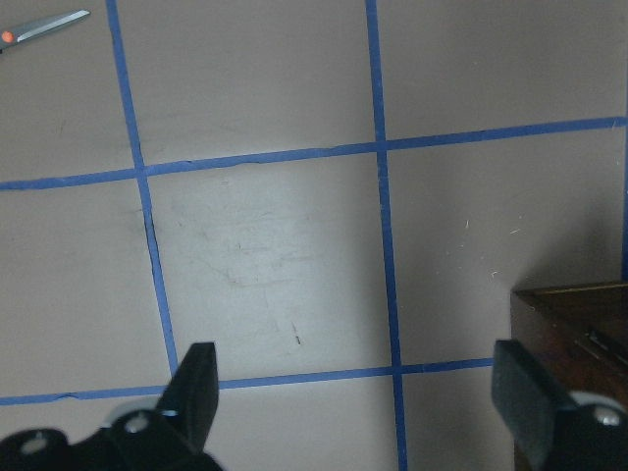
the surface at 477,103 distance from viewpoint (centimetres) = 44.1
distance from camera to the surface at 45,16 (centimetres) = 42.0
the surface at 293,101 range from camera (centimetres) = 43.3
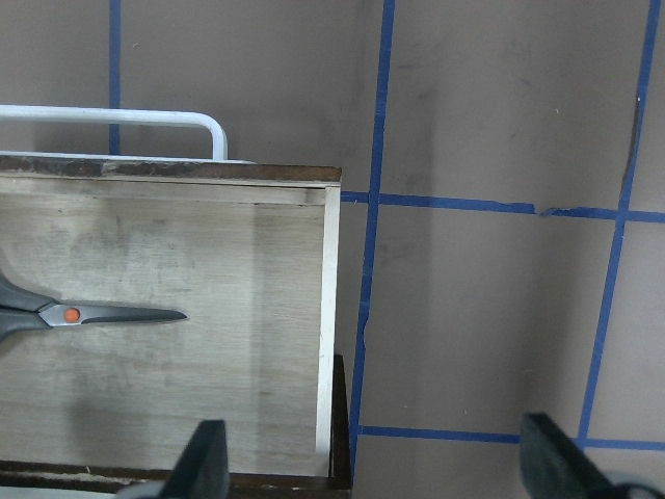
the surface at 611,27 distance from viewpoint (centimetres) = 43.1
distance from camera to the surface at 328,402 (centimetres) = 31.2
the surface at 384,266 range from camera (centimetres) = 46.7
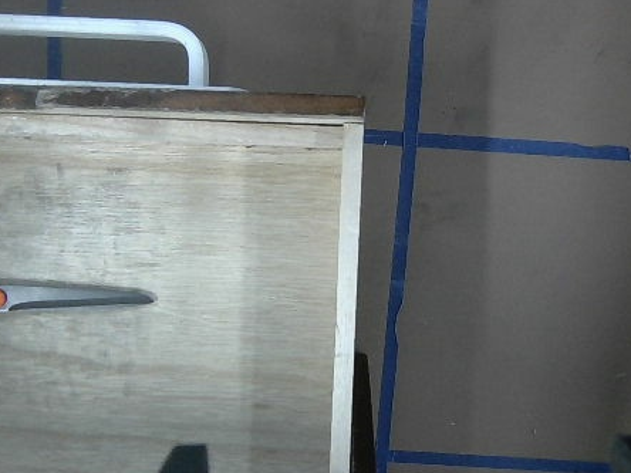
the surface at 20,49 distance from viewpoint (centimetres) = 45.2
distance from camera to the surface at 341,34 (centimetres) = 43.6
the surface at 213,294 range from camera (centimetres) = 35.9
